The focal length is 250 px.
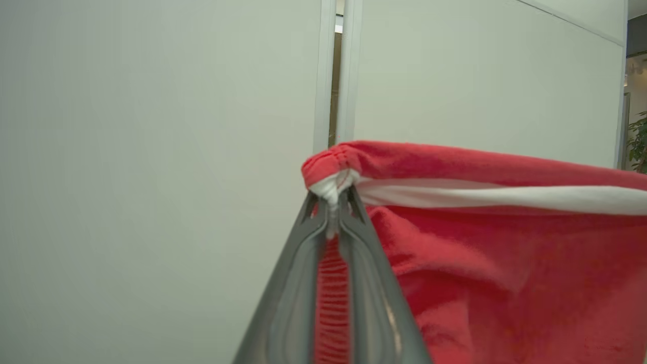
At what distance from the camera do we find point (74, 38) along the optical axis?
37.8 cm

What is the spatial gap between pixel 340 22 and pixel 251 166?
342 mm

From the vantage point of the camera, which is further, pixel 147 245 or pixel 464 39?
pixel 464 39

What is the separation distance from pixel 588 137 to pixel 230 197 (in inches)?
40.23

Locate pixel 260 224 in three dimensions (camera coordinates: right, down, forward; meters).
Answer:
(-0.120, 0.082, 0.482)

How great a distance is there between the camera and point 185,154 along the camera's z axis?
1.436 ft

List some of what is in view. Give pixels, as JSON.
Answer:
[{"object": "garment", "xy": [507, 264]}]

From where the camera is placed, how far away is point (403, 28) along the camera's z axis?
53.3cm

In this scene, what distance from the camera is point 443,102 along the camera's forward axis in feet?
1.885

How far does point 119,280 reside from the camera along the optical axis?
425mm

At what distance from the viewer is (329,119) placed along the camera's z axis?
506 mm

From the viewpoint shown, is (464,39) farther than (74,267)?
Yes

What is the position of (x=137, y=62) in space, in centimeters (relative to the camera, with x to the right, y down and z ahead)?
(-31.7, -20.3, 40.7)

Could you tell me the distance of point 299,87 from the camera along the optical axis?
0.484m

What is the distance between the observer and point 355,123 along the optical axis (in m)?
0.520

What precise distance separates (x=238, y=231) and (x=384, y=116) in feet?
1.248

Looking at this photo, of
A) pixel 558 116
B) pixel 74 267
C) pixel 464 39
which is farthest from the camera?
pixel 558 116

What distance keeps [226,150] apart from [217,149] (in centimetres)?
1.6
